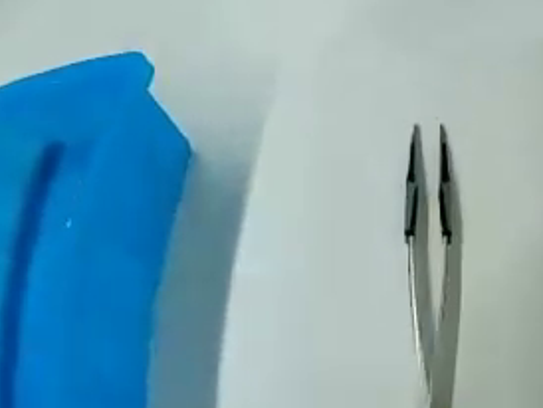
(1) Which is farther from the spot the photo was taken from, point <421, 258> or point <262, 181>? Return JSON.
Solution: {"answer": "point <262, 181>"}
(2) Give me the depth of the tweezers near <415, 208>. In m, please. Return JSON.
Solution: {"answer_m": 0.135}
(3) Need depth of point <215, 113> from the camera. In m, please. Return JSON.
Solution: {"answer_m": 0.181}
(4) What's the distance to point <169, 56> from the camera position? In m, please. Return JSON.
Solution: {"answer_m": 0.209}
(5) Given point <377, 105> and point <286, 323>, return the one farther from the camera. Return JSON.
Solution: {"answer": "point <377, 105>"}
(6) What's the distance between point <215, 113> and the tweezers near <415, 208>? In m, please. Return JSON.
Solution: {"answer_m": 0.097}
